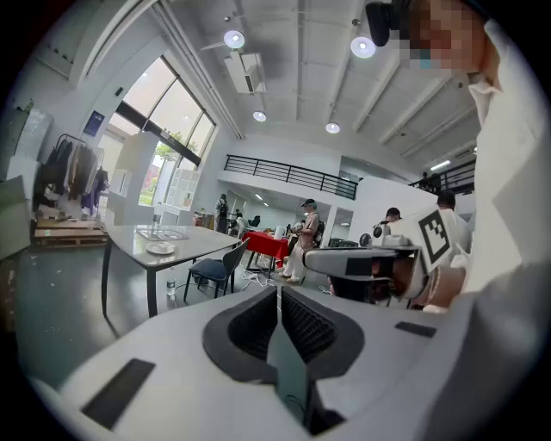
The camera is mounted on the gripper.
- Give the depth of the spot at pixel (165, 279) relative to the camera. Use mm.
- 1283mm.
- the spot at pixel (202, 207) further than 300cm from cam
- Yes.
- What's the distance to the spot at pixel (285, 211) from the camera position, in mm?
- 8043mm.
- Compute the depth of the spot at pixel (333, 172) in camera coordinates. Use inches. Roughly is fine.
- 207in.
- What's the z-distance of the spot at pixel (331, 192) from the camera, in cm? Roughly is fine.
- 517cm.
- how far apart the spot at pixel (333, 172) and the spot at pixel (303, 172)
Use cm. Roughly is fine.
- 134cm.
